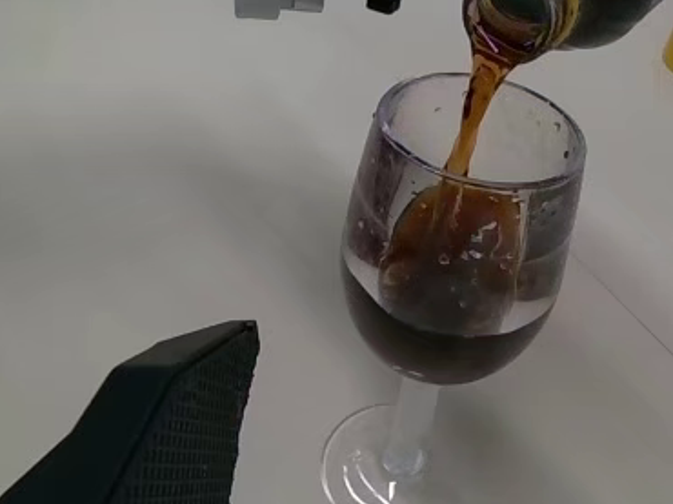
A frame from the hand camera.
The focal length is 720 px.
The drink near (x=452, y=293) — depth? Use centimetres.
About 19.3 centimetres.
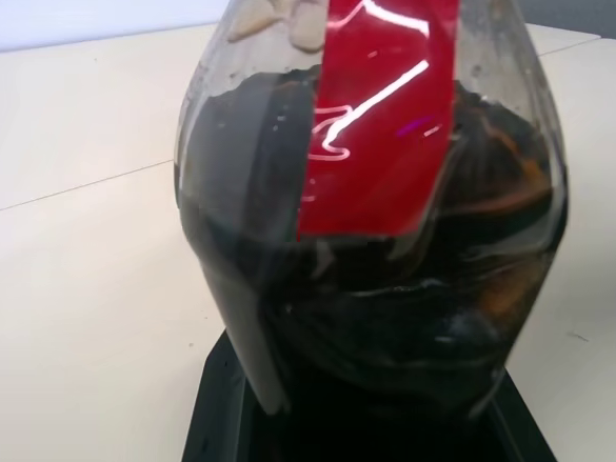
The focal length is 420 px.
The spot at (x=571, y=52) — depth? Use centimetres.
About 44.8 centimetres.
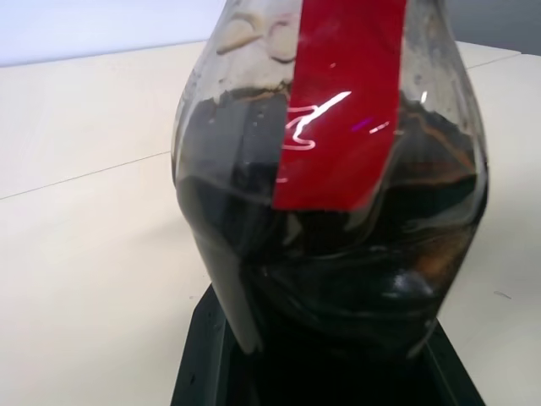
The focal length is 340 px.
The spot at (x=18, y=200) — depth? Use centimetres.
About 21.1 centimetres.
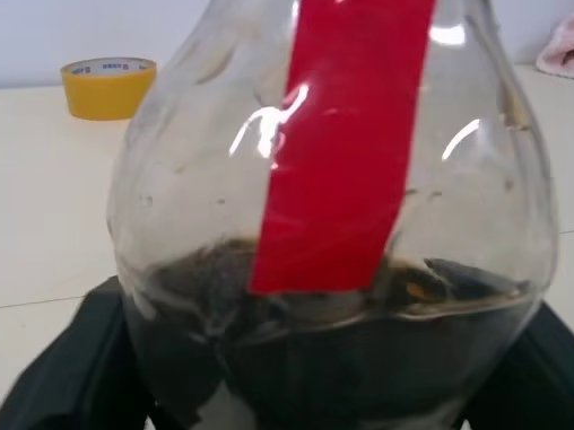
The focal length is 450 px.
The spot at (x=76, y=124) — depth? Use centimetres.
About 37.8 centimetres.
